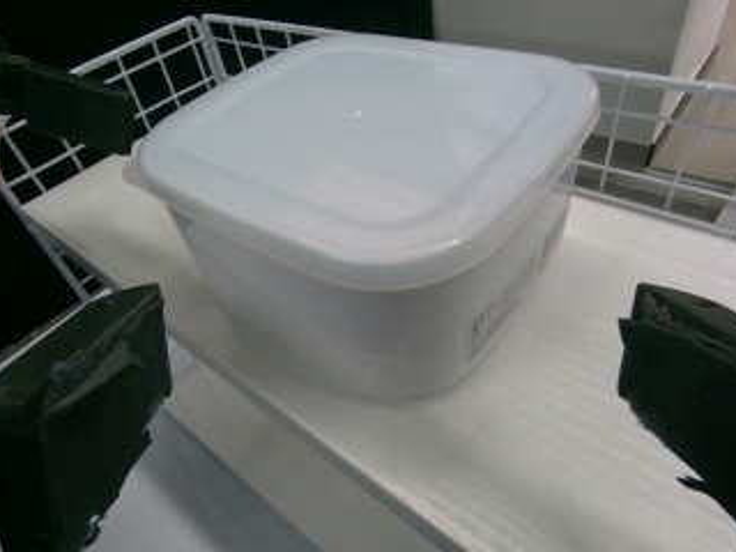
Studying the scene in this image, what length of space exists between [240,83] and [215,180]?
65 mm

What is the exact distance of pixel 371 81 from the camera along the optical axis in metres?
0.174

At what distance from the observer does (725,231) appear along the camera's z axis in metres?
0.188

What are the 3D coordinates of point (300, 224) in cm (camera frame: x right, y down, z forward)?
(-1.7, -1.3, 12.1)

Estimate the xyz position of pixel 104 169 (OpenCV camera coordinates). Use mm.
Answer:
(-155, -63, 288)

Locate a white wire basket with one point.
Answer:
(658, 109)

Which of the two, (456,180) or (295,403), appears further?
(295,403)

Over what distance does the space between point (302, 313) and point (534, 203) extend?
0.071 metres

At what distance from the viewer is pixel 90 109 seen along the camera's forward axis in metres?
0.179

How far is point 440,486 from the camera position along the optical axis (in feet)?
0.442

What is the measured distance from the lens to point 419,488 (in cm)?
13.5

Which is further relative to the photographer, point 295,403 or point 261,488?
point 261,488

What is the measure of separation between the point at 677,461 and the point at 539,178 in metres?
0.083

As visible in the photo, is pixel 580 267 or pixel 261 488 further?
pixel 261 488

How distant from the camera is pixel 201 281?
0.674ft

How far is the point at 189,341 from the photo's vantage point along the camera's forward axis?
0.606 ft

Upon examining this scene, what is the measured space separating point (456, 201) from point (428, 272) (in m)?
0.021

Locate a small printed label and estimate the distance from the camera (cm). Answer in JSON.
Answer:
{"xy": [491, 320], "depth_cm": 15.0}

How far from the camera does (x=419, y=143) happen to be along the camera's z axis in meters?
0.142
